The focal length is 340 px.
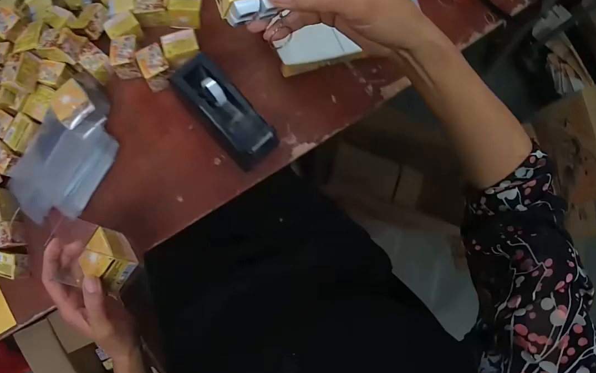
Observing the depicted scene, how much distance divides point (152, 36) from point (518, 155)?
502 mm

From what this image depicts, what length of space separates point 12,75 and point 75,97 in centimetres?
10.5

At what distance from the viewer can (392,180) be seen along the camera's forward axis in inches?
43.98

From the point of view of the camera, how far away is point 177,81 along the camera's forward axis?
1.250 feet

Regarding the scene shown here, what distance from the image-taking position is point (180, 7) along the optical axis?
0.414m

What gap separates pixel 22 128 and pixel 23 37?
138 millimetres

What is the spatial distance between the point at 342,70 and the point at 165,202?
0.318 metres

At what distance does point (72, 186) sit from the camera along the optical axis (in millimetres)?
378

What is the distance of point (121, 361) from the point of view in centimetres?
30.0

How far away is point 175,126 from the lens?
433mm

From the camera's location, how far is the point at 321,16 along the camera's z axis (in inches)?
10.44

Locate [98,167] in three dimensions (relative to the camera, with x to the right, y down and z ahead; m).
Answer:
(-0.262, -0.025, 0.393)

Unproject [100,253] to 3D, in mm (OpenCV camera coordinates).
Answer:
(-188, 68, 285)

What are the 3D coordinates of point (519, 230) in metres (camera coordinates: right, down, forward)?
(0.224, 0.044, 0.285)

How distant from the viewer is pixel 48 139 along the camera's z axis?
375 mm

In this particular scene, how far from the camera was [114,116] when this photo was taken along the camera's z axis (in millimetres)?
426
